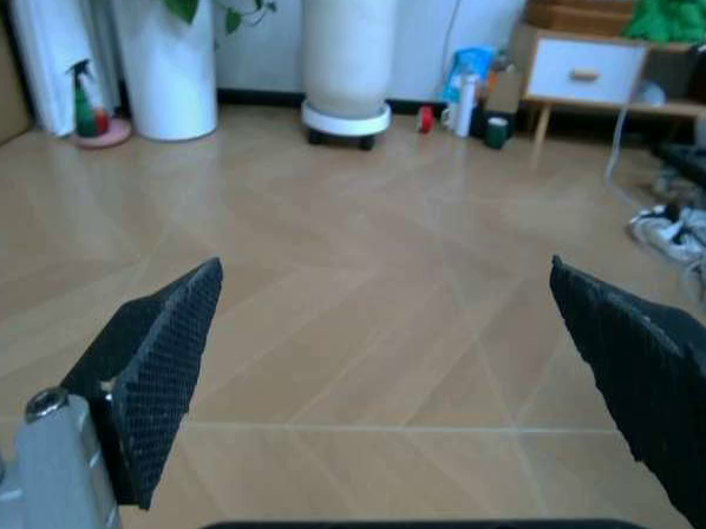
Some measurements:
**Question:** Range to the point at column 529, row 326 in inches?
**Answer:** The point at column 529, row 326 sits about 35.8 inches away.

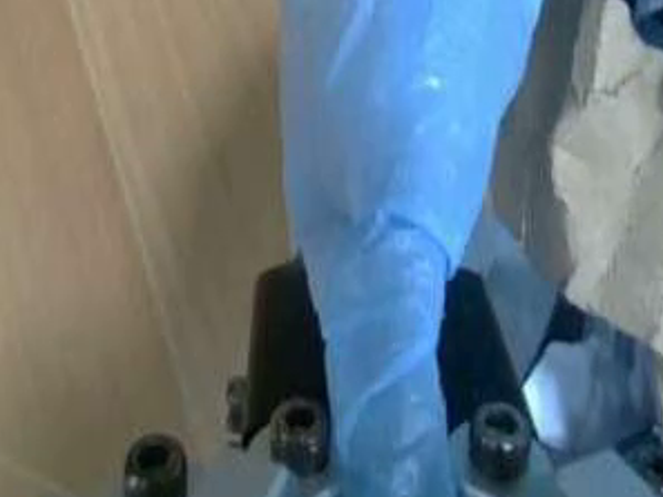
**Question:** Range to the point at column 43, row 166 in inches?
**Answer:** The point at column 43, row 166 sits about 14.1 inches away.

